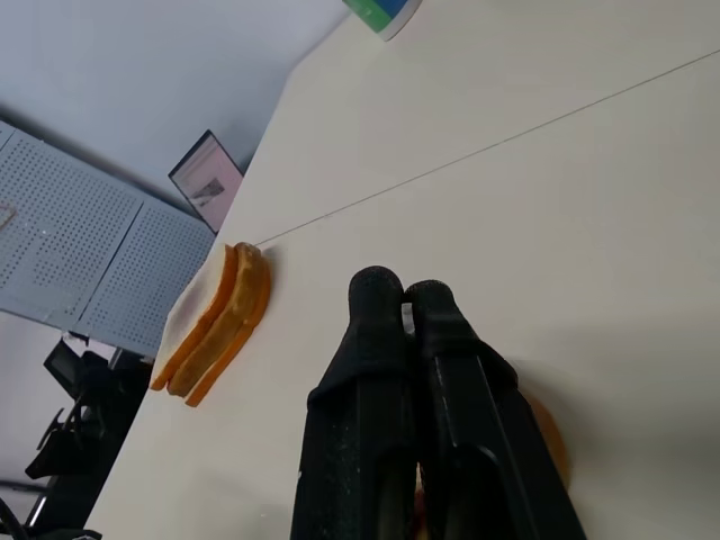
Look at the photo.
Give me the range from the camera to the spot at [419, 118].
33.2 centimetres
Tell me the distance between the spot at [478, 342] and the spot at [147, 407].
59.6 centimetres
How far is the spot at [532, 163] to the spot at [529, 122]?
3.1 centimetres
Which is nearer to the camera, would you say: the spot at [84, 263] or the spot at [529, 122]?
the spot at [529, 122]
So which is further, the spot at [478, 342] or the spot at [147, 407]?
the spot at [147, 407]
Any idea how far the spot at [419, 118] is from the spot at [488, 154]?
10.3 centimetres
